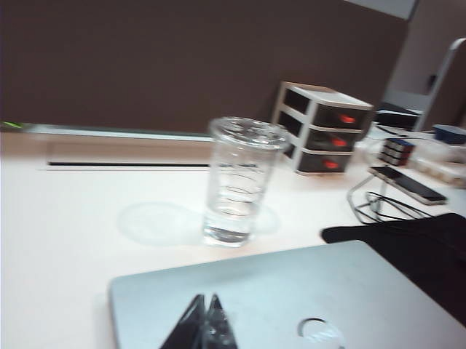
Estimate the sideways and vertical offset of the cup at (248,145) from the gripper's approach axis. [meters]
Shift 0.017 meters to the right and 0.061 meters down.
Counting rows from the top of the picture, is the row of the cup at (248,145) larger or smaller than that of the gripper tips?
The row number is smaller for the cup at (248,145).
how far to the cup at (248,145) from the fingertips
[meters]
I estimate 0.260 meters.
